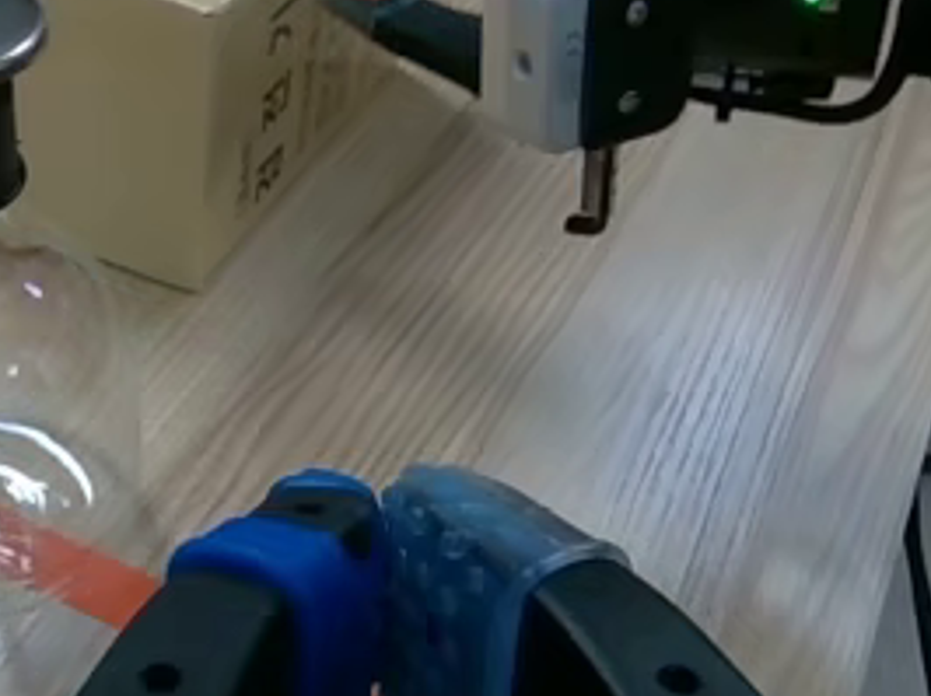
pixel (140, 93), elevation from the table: 7 cm.
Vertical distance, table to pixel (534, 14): 15 cm.
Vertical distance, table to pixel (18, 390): 7 cm.
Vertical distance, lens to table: 30 cm.
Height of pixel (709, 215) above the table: 0 cm.
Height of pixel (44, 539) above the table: 2 cm.
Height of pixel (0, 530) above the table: 3 cm.
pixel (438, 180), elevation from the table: 0 cm.
